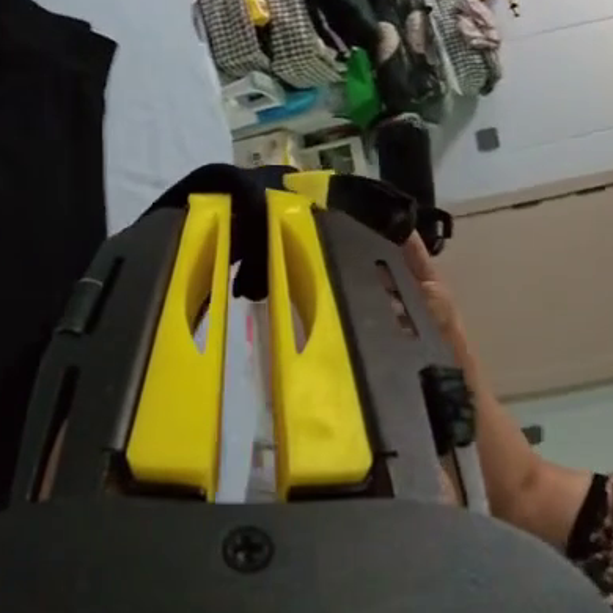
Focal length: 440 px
Query: How far into the scene is the spot at x=582, y=153, counting from the camera? In meters, please.
Result: 1.85 meters.
Query: Is the spot at x=341, y=10 nearer the camera than the spot at x=593, y=406, or is it the reverse?
Result: The spot at x=341, y=10.
Query: distance from camera to the spot at x=541, y=164? In meters, please.
Result: 1.93 meters.
Query: What's the camera's distance to the spot at x=547, y=269? In meters, please.
Result: 1.99 meters.
Query: I need to know: is the spot at x=98, y=123 nearer the camera than the spot at x=390, y=38 is? Return a boolean.
Result: True
